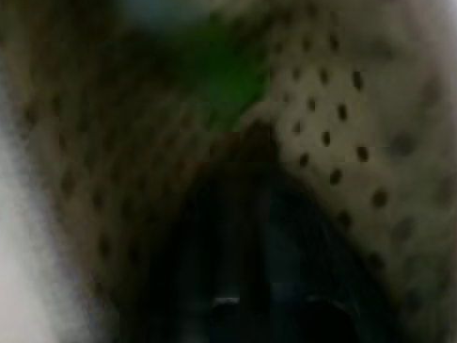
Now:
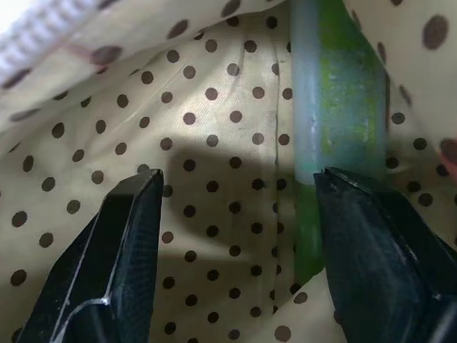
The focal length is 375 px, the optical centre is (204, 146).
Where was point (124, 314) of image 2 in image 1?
on the gripper
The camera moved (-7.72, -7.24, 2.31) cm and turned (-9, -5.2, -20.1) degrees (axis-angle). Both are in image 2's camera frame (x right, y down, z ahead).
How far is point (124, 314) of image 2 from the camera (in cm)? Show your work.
In image 1: it moves with the camera, so can't triangulate
Depth by eye ≈ 6.3 cm
